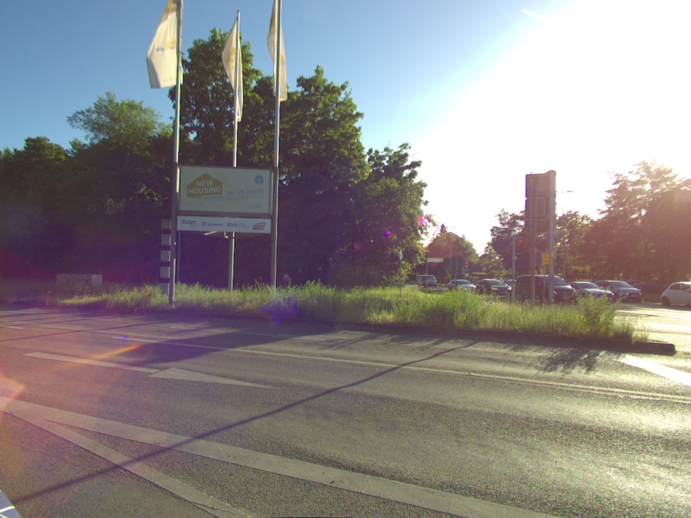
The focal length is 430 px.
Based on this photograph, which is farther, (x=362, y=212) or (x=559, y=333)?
(x=362, y=212)

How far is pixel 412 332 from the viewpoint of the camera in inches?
389

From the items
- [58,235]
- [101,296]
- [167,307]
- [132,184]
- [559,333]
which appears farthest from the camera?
[58,235]

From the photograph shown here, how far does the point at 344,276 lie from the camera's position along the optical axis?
3231cm

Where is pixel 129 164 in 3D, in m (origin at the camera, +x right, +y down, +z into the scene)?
(-19.11, -8.13, 36.71)

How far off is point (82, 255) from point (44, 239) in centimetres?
526

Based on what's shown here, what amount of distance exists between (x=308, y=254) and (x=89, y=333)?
24344mm

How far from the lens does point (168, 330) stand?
31.6 feet

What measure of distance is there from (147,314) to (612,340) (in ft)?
38.8

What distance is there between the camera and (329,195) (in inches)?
1346

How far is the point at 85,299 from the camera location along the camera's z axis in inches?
559

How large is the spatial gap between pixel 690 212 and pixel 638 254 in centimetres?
1995

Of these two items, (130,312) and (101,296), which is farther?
(101,296)

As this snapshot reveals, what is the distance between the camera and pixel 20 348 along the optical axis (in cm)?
739

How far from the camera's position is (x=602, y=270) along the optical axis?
83722 millimetres

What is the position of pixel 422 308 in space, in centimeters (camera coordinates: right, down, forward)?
(183, 117, 1055)

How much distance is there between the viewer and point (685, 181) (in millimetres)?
67636

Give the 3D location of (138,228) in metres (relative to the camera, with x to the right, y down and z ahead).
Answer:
(-16.85, -2.36, 33.85)

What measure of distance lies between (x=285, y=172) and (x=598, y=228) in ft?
226

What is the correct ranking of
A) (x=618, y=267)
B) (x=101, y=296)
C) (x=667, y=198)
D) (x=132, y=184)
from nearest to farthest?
(x=101, y=296) < (x=132, y=184) < (x=667, y=198) < (x=618, y=267)

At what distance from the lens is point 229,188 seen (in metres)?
13.7

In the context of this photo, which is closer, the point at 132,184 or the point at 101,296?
the point at 101,296

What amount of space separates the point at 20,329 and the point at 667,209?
7824cm
